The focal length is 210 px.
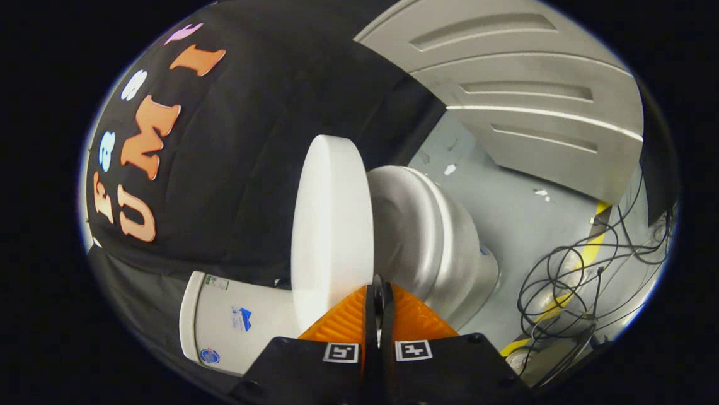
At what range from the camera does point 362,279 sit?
5.41 inches

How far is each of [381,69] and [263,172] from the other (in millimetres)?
824

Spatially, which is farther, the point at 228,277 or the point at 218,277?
the point at 228,277

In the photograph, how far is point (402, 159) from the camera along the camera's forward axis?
3.649 feet

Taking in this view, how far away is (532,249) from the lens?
42.2cm

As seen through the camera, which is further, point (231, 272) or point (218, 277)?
point (231, 272)

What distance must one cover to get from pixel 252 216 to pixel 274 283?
23.89 inches

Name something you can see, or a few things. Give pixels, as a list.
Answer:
- bowl [426,235]

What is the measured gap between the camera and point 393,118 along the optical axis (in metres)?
1.01

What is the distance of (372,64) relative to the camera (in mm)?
807

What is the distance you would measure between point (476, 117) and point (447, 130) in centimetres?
57.5

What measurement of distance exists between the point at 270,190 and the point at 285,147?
0.25m

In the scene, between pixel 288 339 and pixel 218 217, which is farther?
pixel 218 217

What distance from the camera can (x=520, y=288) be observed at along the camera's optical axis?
1.316 feet

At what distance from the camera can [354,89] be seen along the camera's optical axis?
2.817ft

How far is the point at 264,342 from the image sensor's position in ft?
1.10

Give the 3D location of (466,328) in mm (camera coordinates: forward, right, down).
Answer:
(489, 341, 477)

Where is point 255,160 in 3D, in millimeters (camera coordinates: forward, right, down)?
(852, -482, -221)
